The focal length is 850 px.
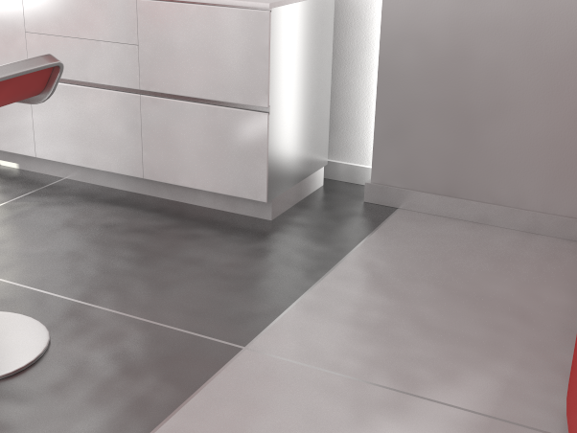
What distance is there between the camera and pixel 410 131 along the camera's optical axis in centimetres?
356

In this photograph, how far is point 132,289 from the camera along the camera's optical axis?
9.40ft

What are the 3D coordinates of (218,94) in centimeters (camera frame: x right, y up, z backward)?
(-28, 48, -336)

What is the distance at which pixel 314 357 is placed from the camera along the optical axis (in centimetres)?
248

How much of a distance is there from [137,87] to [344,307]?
1.38 m

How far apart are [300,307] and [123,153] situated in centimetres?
130

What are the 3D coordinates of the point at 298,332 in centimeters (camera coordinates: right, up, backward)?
(3, -36, -262)

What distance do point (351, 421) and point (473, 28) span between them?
5.81ft

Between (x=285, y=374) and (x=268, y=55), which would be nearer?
(x=285, y=374)

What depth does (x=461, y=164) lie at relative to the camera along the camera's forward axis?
3.50 metres

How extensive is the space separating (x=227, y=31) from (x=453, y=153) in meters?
1.05

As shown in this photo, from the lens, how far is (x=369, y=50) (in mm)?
3747

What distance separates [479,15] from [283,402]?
1794 millimetres

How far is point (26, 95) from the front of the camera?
2.25 metres

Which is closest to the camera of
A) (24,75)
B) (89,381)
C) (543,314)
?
(24,75)

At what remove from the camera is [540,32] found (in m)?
3.20

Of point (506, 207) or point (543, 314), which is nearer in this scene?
point (543, 314)

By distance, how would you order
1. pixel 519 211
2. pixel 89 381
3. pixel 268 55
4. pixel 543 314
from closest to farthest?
pixel 89 381
pixel 543 314
pixel 268 55
pixel 519 211

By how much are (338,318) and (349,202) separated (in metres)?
1.09

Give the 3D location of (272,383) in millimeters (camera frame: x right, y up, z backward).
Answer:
(-44, -462, -2346)

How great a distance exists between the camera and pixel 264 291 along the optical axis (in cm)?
288

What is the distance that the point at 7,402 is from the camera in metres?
2.22

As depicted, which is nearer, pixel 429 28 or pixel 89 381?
pixel 89 381
